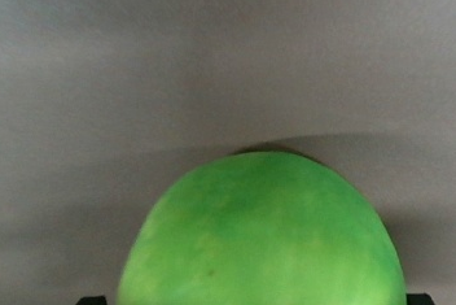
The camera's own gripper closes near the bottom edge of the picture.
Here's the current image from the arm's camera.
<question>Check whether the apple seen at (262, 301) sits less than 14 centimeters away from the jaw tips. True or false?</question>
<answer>True</answer>
